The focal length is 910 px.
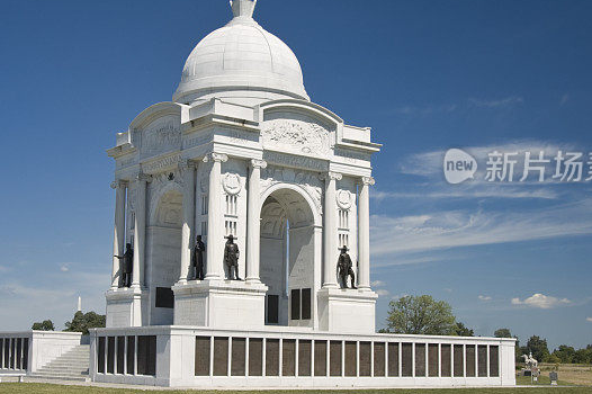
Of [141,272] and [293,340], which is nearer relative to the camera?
[293,340]

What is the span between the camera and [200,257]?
47491 millimetres

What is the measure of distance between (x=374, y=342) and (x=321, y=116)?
45.3 feet

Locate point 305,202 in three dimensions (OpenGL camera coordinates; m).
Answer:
(0.54, -0.28, -51.91)

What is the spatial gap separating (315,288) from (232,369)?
1243cm

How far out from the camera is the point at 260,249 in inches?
2180

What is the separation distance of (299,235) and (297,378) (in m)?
12.6

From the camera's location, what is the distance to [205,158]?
4763 cm

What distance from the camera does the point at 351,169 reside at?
2095 inches

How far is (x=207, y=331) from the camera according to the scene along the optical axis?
39570 mm

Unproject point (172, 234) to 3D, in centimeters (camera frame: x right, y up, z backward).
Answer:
(-732, -224, -5368)

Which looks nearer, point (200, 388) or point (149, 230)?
point (200, 388)

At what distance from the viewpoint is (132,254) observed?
173 feet

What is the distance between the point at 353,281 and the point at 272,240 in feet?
20.3

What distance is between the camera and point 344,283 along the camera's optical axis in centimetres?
5170

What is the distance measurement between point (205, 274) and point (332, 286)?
782cm

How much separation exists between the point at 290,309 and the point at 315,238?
4.63 m

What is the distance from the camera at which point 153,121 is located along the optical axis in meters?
52.5

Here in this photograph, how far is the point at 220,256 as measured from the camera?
155 ft

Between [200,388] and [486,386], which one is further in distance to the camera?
[486,386]

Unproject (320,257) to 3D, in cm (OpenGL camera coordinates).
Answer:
(137, -343, -5207)
